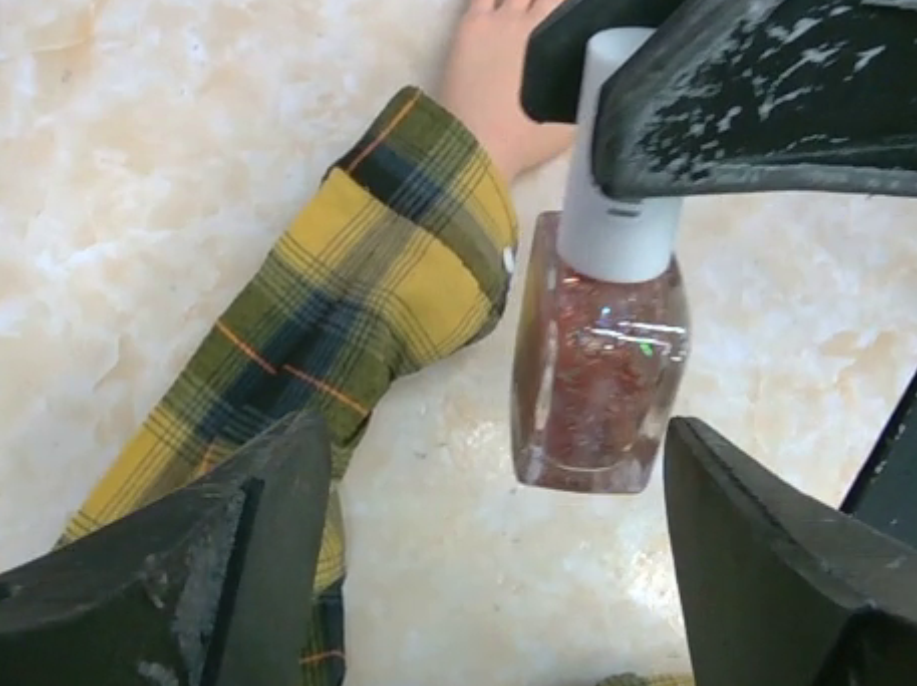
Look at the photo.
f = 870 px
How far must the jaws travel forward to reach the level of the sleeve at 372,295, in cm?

16.2 centimeters

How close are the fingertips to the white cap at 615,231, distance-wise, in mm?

51 millimeters

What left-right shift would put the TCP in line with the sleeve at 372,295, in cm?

4.9 centimeters left

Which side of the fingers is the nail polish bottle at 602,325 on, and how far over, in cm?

1.5 centimeters right

